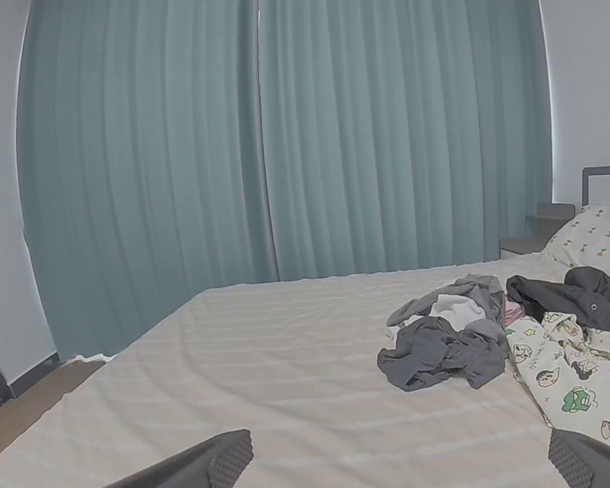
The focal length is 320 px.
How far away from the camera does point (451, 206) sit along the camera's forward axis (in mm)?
1573

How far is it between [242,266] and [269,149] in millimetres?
609

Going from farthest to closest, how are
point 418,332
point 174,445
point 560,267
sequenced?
point 560,267, point 418,332, point 174,445

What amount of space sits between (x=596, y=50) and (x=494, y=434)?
5.918 feet

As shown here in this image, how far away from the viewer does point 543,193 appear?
1576 millimetres

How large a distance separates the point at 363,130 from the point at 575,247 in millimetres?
1158

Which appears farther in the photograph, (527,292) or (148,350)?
(148,350)

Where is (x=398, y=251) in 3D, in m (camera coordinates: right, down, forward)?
(0.494, 0.034, 1.655)

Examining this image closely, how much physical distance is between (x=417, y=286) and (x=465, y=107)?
3.598ft

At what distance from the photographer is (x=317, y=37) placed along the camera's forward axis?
1.548 m

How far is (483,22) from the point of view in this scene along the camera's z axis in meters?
1.452

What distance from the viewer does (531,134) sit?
1.537 meters

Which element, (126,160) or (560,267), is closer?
(560,267)

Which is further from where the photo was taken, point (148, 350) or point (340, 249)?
point (340, 249)

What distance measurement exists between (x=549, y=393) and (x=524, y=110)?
1.815 meters

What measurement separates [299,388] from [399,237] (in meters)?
1.217

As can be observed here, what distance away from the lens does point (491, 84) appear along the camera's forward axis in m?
1.513

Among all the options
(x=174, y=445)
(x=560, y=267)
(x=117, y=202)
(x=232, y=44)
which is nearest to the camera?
(x=174, y=445)

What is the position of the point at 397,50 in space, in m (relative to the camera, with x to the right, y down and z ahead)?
(0.429, -1.034, 1.507)

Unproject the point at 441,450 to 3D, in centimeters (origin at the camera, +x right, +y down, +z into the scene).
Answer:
(17.1, 28.3, 34.9)

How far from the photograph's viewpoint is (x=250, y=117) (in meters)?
1.623

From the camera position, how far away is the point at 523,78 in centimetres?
148.3

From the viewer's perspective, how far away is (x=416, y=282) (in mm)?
1172
